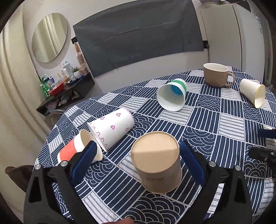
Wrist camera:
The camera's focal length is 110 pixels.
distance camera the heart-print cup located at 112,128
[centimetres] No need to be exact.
20 centimetres
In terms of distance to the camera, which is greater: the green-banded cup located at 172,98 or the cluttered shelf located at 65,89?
The cluttered shelf
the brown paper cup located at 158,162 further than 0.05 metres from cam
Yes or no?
Yes
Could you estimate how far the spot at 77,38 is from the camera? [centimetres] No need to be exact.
70 centimetres
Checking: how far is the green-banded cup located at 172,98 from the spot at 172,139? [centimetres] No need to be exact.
20 centimetres
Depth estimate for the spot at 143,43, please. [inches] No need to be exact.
31 inches
